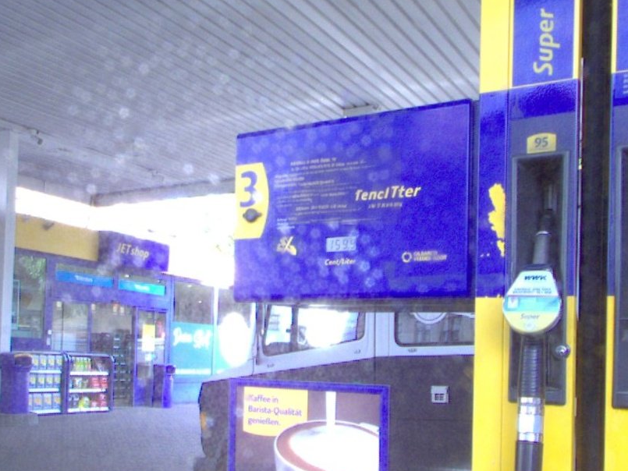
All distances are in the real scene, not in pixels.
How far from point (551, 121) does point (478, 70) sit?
132mm

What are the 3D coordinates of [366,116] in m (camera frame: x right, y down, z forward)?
(0.09, -0.19, 1.39)

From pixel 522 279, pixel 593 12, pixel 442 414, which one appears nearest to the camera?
pixel 522 279

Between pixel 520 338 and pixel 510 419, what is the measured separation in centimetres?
415

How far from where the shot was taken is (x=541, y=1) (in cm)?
146

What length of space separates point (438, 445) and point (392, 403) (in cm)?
42

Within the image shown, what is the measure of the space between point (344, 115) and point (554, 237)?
16.8 inches

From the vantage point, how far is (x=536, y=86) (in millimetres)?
1232

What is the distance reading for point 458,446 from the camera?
17.4ft

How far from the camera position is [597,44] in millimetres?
1391

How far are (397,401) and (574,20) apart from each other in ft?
14.2

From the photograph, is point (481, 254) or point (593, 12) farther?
point (593, 12)

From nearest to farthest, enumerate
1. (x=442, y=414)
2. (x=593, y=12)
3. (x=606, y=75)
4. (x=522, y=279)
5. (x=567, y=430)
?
(x=522, y=279), (x=606, y=75), (x=593, y=12), (x=567, y=430), (x=442, y=414)

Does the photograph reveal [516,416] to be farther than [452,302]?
Yes

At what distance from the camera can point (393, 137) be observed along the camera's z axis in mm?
1559

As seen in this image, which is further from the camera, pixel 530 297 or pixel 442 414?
pixel 442 414

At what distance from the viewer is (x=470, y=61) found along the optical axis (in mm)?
1270

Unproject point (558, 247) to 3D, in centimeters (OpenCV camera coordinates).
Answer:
(38, 2, 125)

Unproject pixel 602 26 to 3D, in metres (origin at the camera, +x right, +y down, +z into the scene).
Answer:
(0.42, -0.28, 1.21)

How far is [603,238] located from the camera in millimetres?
1399

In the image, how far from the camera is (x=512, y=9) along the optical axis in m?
1.26

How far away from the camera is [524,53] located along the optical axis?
4.10 ft

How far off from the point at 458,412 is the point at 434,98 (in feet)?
14.0
